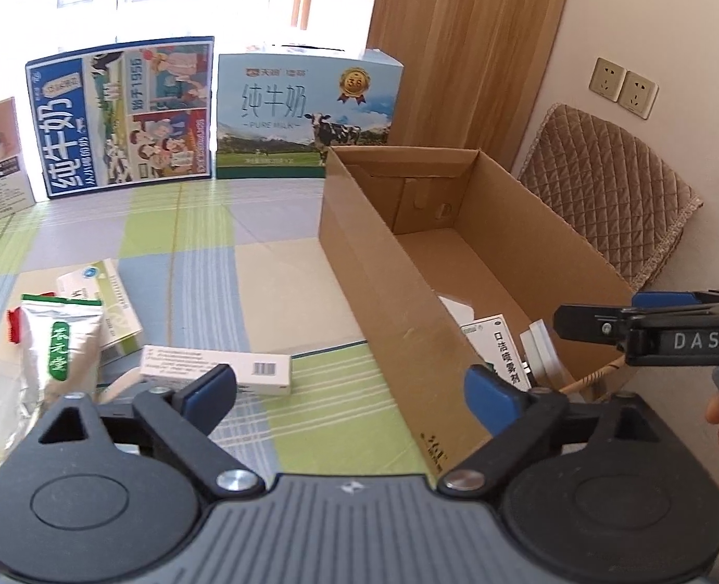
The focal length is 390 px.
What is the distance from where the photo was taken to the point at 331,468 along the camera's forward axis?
0.929ft

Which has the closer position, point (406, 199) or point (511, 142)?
point (406, 199)

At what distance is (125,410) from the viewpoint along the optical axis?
0.273 feet

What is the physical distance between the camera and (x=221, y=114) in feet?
1.59

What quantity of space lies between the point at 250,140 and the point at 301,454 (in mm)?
441

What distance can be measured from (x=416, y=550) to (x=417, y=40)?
77.3 centimetres

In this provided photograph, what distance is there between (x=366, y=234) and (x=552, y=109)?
0.71 meters

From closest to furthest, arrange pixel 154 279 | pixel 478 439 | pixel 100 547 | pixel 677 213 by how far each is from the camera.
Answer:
pixel 100 547, pixel 478 439, pixel 154 279, pixel 677 213

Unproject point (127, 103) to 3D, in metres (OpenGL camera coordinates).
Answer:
(-0.315, 0.253, -0.413)

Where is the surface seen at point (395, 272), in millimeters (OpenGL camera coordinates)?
(27, 15, -296)

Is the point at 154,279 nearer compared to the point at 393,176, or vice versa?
the point at 154,279

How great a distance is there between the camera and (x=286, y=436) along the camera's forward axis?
29.7 centimetres

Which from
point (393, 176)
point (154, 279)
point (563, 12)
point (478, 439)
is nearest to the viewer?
point (478, 439)

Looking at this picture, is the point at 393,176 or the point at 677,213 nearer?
the point at 393,176

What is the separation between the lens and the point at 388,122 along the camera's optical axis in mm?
563

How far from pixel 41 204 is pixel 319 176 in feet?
1.50

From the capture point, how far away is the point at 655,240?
1.883 ft

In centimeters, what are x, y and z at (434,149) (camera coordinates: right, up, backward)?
(9.2, 17.2, -44.6)

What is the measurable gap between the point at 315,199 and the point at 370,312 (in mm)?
262

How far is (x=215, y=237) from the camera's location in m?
0.46

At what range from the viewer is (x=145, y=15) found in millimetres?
1131

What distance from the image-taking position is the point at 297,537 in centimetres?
4.8

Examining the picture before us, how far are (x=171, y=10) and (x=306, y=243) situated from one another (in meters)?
1.52
